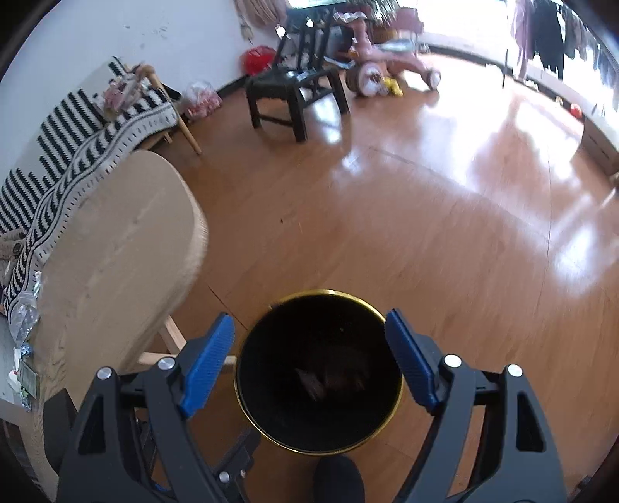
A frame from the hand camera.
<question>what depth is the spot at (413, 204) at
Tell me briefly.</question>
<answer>The depth of the spot at (413, 204) is 0.726 m.</answer>
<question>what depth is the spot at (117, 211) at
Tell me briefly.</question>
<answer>The depth of the spot at (117, 211) is 0.290 m.</answer>
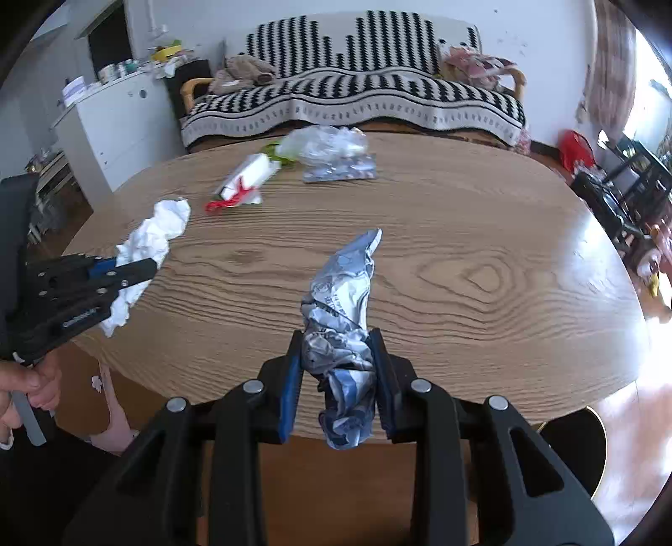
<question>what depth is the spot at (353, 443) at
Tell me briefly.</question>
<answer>The depth of the spot at (353, 443) is 0.087 m.</answer>
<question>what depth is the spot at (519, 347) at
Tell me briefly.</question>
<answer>The depth of the spot at (519, 347) is 0.182 m.</answer>
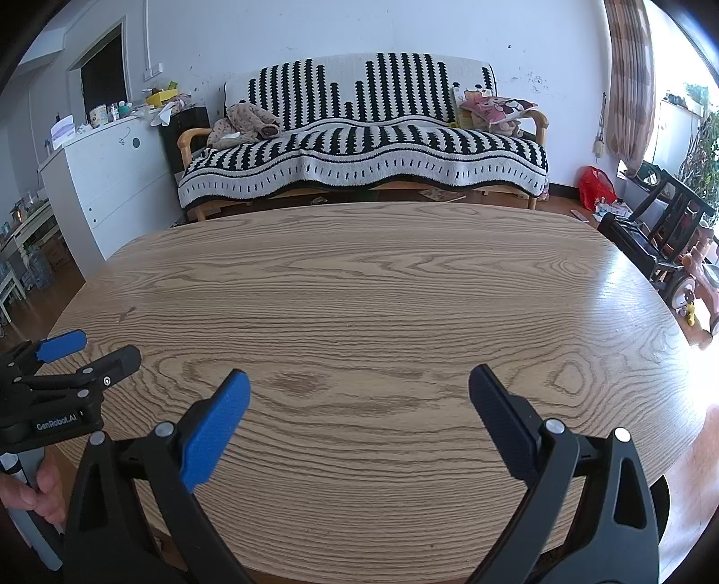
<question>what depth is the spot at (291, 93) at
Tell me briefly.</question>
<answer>The depth of the spot at (291, 93) is 1.208 m.</answer>
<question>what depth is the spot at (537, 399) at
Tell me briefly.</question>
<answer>The depth of the spot at (537, 399) is 0.196 m.</answer>
